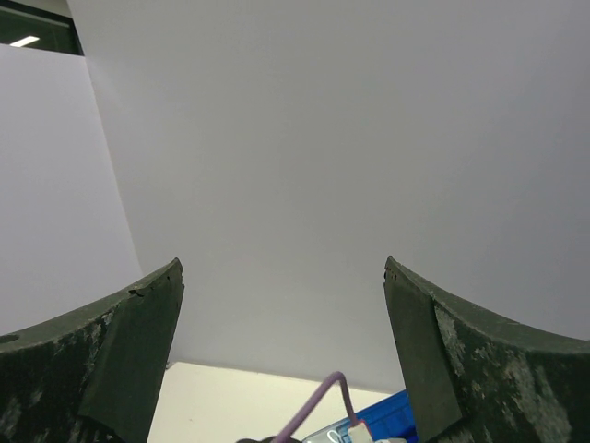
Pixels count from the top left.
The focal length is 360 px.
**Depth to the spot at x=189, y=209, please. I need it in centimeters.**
It's about 97.1 cm away.

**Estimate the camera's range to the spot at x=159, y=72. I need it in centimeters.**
Close to 89.9 cm.

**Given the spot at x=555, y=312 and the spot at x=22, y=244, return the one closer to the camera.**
That's the spot at x=555, y=312.

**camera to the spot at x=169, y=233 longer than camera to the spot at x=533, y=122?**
yes

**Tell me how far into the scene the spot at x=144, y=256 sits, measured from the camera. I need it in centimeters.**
It's about 109.1 cm away.

